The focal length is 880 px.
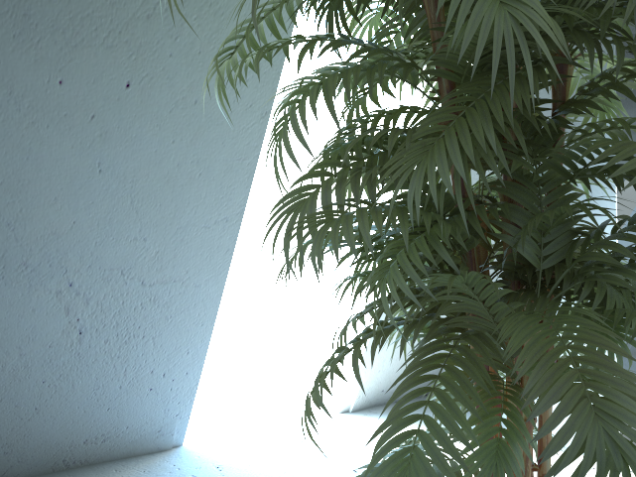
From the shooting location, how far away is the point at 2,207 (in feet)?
7.11

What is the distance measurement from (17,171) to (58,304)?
0.50m

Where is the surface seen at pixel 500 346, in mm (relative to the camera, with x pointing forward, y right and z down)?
(1393, 285, 169)

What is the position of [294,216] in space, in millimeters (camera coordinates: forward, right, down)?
(1270, -35, -32)

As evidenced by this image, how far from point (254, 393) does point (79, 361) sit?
114cm

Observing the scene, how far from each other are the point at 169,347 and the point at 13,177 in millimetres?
890

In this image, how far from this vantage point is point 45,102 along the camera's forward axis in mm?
2024

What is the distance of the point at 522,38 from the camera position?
1.01 m

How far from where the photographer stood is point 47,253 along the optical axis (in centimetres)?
233

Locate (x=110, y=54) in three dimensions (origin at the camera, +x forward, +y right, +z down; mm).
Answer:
(2013, -480, -427)

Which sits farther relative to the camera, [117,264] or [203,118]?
[117,264]

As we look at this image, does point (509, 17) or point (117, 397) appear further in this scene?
point (117, 397)

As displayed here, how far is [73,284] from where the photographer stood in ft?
8.01

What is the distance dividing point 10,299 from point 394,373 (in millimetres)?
1649

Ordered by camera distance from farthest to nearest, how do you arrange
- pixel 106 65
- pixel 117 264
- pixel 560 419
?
pixel 117 264, pixel 106 65, pixel 560 419

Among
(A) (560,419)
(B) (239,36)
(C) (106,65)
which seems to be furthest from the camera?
(C) (106,65)

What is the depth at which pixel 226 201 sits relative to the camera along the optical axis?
8.16 feet

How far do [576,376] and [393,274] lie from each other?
32 centimetres

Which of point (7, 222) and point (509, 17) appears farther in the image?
point (7, 222)

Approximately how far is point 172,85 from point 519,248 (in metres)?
1.11

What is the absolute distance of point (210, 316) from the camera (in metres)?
2.79

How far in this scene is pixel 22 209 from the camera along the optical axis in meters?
2.19

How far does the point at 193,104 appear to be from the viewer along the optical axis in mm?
2212
